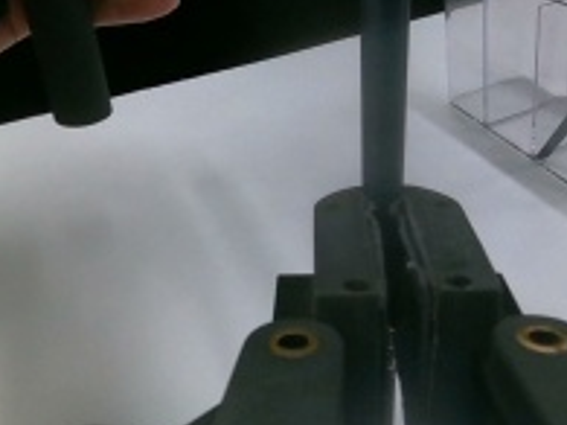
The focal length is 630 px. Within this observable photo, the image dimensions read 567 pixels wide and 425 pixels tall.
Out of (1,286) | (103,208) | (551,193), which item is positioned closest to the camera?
(551,193)

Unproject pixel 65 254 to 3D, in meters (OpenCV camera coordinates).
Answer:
(-0.108, 0.021, 0.324)

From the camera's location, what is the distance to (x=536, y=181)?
29.8 centimetres

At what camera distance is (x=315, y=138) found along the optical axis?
0.374m

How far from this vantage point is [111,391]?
0.797ft

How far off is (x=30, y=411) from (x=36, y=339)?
0.132 feet

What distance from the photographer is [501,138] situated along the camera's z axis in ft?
1.098

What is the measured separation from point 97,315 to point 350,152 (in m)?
0.159

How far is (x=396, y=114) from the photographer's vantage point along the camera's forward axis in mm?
81

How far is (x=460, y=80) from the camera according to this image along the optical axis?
0.349 metres

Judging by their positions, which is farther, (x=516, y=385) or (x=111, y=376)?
(x=111, y=376)

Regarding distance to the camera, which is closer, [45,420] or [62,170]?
[45,420]

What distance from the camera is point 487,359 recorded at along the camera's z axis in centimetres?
6.8

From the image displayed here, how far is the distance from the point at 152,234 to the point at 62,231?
0.054 meters

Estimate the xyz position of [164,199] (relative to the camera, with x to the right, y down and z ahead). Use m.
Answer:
(-0.064, -0.007, 0.350)

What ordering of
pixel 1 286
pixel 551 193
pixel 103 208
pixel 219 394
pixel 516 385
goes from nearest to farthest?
1. pixel 516 385
2. pixel 219 394
3. pixel 551 193
4. pixel 1 286
5. pixel 103 208

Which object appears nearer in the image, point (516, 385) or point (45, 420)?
point (516, 385)

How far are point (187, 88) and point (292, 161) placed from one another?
0.507 ft

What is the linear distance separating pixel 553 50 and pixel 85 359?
234mm

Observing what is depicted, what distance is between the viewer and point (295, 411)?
0.190 feet

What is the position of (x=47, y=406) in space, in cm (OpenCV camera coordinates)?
(-8.7, 7.2, 24.3)

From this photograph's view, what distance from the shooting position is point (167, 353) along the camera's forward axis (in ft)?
0.830
